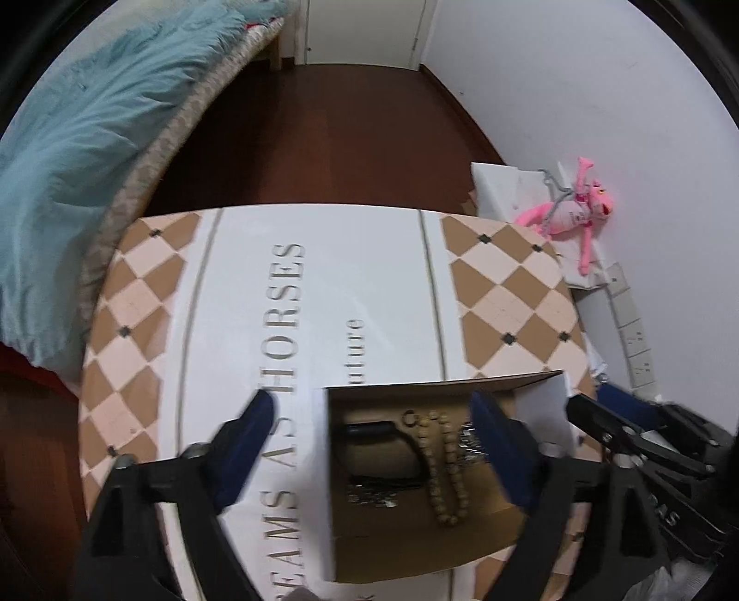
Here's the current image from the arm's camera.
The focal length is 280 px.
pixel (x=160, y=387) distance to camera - 8 inches
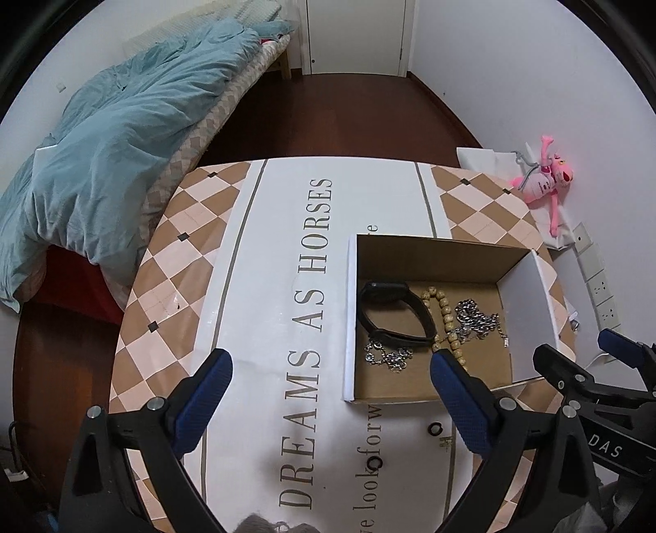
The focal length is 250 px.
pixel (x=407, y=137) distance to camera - 45 inches
